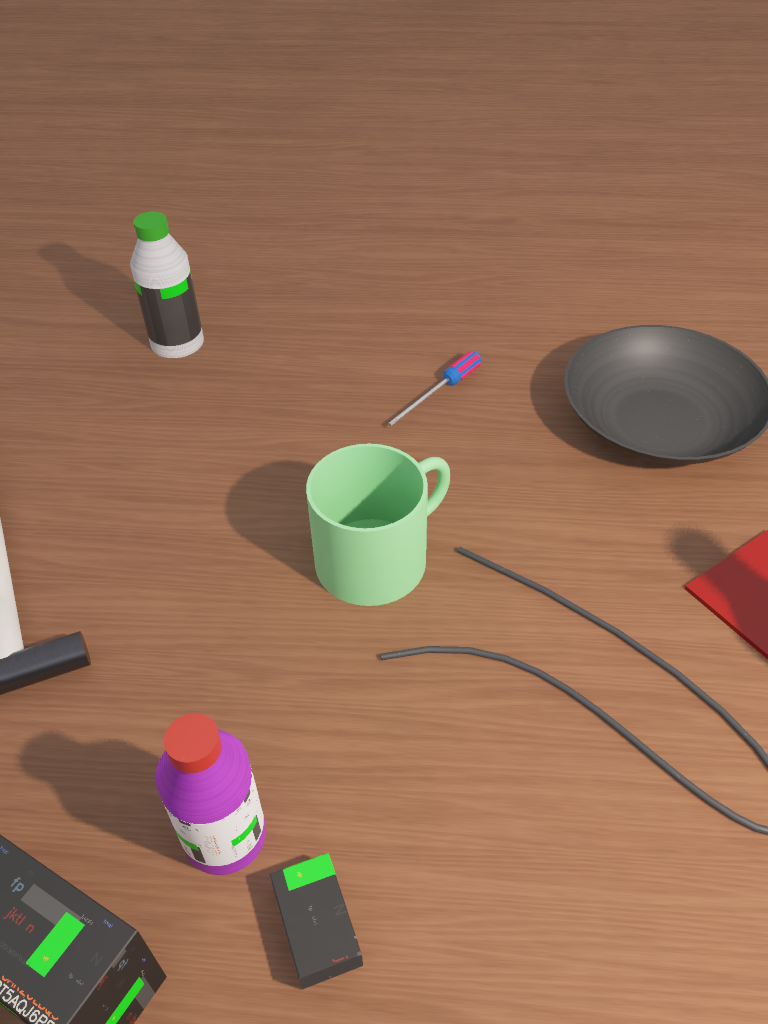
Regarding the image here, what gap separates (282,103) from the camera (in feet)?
4.343

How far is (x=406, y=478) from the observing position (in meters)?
0.734

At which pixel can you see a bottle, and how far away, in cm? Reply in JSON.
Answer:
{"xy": [210, 795], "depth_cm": 52.5}

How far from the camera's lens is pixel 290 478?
82.7 centimetres

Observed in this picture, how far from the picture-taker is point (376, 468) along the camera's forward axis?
0.742 meters

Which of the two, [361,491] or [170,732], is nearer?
[170,732]

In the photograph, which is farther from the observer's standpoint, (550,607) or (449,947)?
(550,607)

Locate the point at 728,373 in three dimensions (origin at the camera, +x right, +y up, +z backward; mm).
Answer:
(321, 129, -875)

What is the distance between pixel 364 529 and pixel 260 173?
70.0 centimetres

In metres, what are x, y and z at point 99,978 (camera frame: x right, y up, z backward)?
(-0.145, -0.237, -0.477)

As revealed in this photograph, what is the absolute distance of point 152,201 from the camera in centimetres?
115.0

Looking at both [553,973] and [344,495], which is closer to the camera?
[553,973]

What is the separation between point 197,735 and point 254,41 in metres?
1.289

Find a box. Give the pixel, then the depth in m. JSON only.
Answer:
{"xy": [316, 921], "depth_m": 0.551}

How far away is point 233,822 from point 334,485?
28.5 centimetres

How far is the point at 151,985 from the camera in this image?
0.537m

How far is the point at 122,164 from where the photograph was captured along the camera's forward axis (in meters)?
1.214

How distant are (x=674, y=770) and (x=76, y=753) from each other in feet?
1.343

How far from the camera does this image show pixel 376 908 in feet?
1.895
